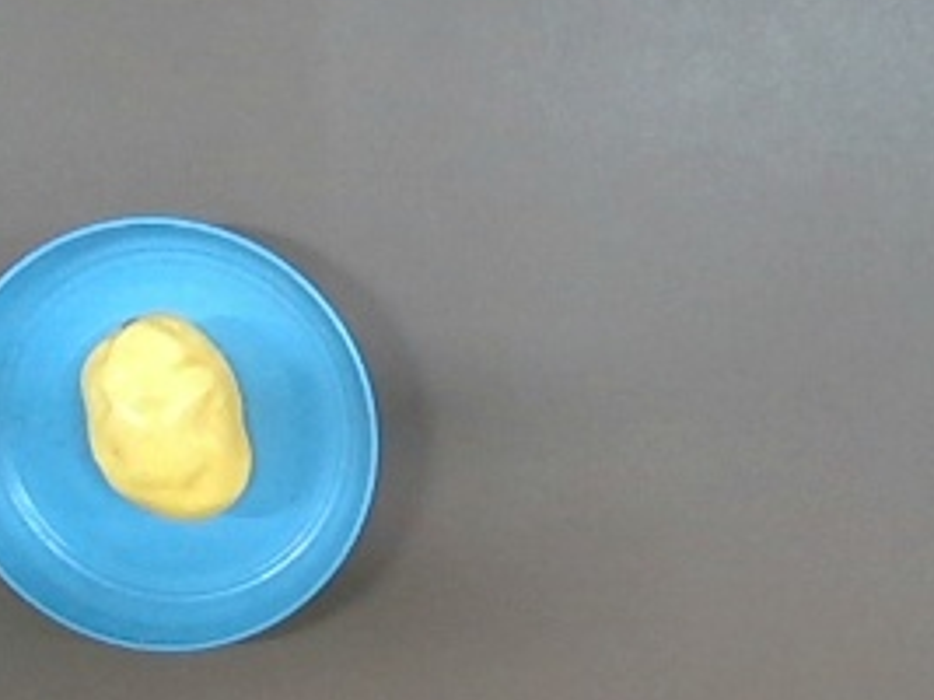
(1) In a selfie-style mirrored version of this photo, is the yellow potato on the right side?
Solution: yes
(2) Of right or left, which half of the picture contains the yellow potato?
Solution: left
